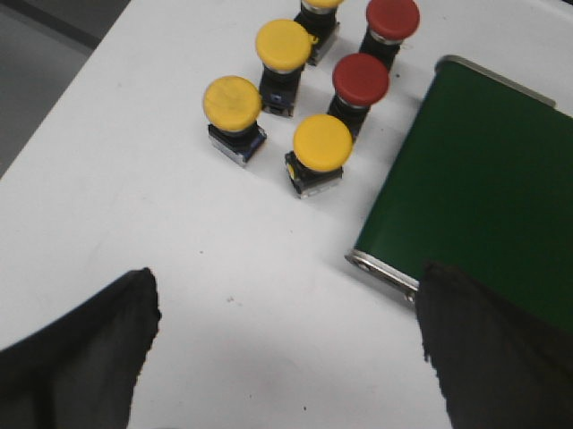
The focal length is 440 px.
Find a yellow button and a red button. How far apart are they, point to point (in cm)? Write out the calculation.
Yellow button: pixel (323, 138), depth ≈ 28.3 cm
Red button: pixel (361, 79), depth ≈ 29.6 cm
Difference across the image ≈ 4.9 cm
Depth difference = 29.6 − 28.3 = 1.3 cm
Distance = √(difference across the image² + depth difference²) = √(4.9² + 1.3²) = 5.1 cm
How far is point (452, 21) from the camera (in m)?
0.404
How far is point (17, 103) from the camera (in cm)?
116.4
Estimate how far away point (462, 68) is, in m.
0.309
